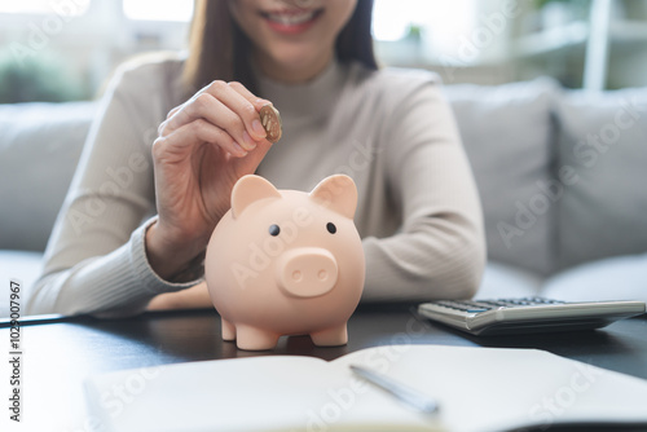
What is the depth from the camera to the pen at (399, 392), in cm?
33.1
